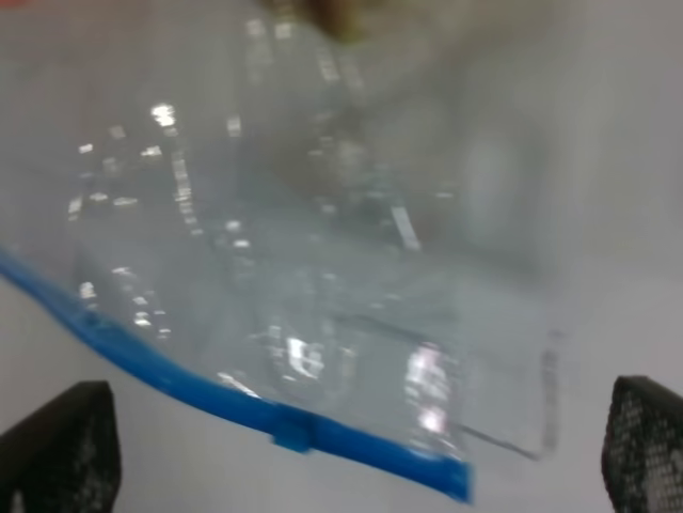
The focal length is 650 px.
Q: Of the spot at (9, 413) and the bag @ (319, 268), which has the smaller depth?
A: The bag @ (319, 268)
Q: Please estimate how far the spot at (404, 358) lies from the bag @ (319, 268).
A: 4.8 cm
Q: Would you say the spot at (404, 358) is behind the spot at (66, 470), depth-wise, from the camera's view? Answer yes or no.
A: Yes
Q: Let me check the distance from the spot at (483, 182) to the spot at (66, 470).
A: 14.1 cm
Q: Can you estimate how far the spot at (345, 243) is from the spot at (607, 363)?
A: 9.8 cm
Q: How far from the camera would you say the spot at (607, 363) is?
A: 18.5 cm
